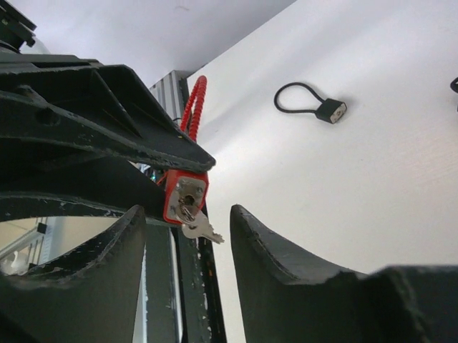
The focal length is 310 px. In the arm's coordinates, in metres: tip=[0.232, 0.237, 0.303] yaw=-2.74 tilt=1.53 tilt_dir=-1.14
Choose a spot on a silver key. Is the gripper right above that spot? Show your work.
Silver key: pixel (202, 229)
Spot straight below the gripper: (348, 314)
Gap right in the picture ~ -0.007 m
Gap up in the picture ~ 0.000 m
Picture right, in the arm's axes = (cos(yaw), sin(yaw)) = (cos(-2.74), sin(-2.74)) = (-0.920, -0.391)
Picture up, in the arm's axes = (-sin(yaw), cos(yaw)) = (0.391, -0.920)
Move = gap right * picture right + gap up * picture up = -0.007 * (-0.920, -0.391) + 0.000 * (0.391, -0.920) = (0.006, 0.003) m
Goal = tip + move = (0.232, 0.237) + (0.006, 0.003) = (0.238, 0.240) m
Distance to move = sqrt(0.006**2 + 0.003**2) = 0.007 m
Lined up (within 0.02 m)? 0.007 < 0.02, so yes
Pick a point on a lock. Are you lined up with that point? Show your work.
Lock: pixel (186, 199)
Spot straight below the gripper: (348, 314)
Gap right in the picture ~ -0.004 m
Gap up in the picture ~ 0.009 m
Picture right, in the arm's axes = (cos(yaw), sin(yaw)) = (cos(-2.74), sin(-2.74)) = (-0.920, -0.391)
Picture up, in the arm's axes = (-sin(yaw), cos(yaw)) = (0.391, -0.920)
Move = gap right * picture right + gap up * picture up = -0.004 * (-0.920, -0.391) + 0.009 * (0.391, -0.920) = (0.007, -0.007) m
Goal = tip + move = (0.232, 0.237) + (0.007, -0.007) = (0.239, 0.230) m
Distance to move = sqrt(0.007**2 + (-0.007)**2) = 0.010 m
Lined up (within 0.02 m)? 0.010 < 0.02, so yes
